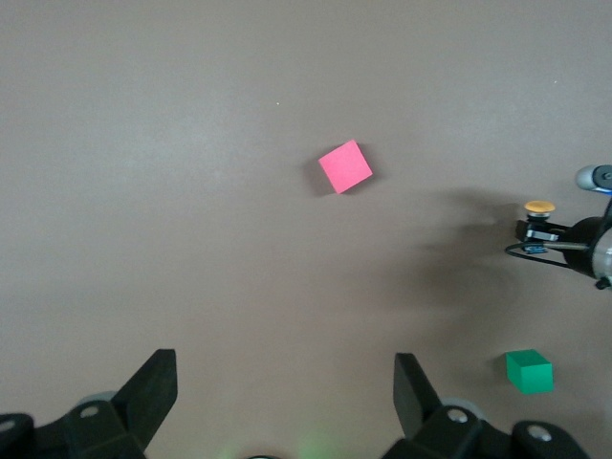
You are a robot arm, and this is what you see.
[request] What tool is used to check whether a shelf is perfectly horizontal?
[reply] A spirit level
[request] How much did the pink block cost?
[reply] The photo doesn't show what the pink block cost, so I can't tell.
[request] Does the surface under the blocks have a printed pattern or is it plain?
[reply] The surface is plain grey, with no printed pattern.
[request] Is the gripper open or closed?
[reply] The gripper is open, with a wide gap between its two black fingers.
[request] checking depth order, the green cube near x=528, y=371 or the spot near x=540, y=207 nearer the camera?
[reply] It's the spot near x=540, y=207.
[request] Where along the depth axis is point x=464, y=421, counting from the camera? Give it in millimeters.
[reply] Close to 101 mm.
